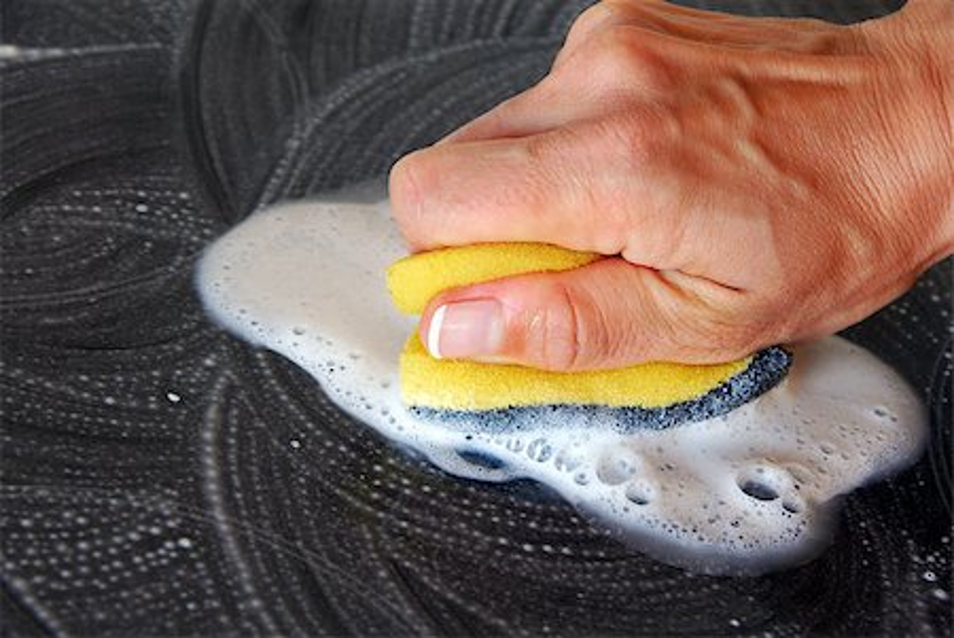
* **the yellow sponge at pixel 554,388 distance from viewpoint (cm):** 51.3
